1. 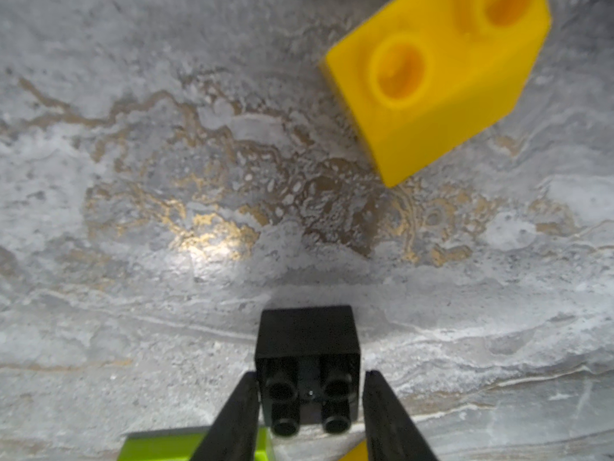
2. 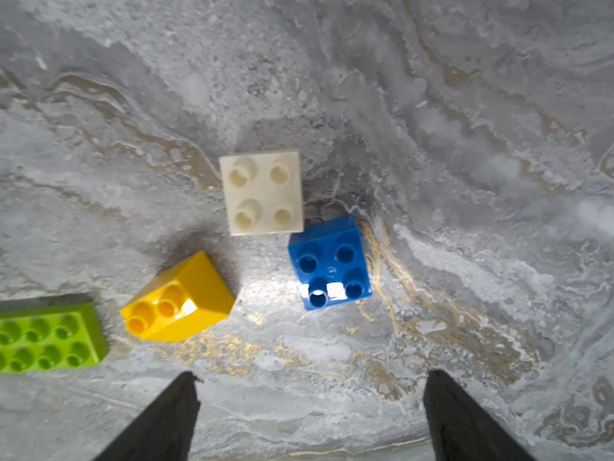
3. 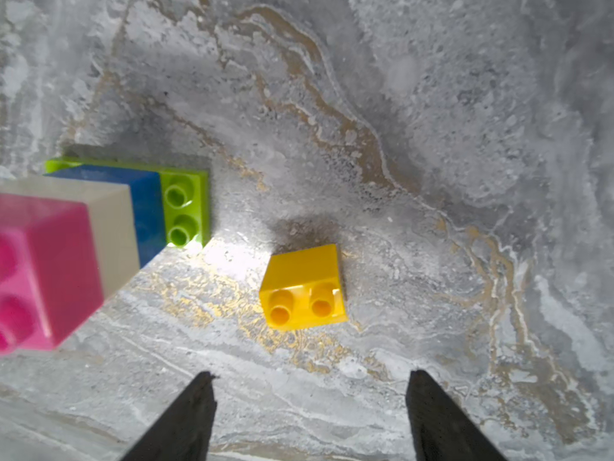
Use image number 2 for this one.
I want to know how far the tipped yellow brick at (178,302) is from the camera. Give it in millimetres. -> 123 mm
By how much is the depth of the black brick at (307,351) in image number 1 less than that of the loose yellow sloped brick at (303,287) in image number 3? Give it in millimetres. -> 25 mm
